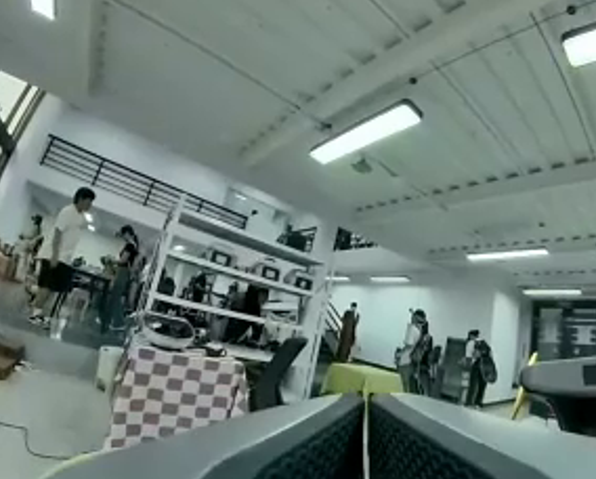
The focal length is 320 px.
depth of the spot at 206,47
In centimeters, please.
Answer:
244.1 centimeters.
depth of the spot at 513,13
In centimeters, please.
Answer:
121.3 centimeters.
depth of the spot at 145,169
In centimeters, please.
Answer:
599.1 centimeters.
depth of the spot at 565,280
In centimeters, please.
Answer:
411.9 centimeters.
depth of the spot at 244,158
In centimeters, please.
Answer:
398.2 centimeters.
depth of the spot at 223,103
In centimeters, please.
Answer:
317.4 centimeters.
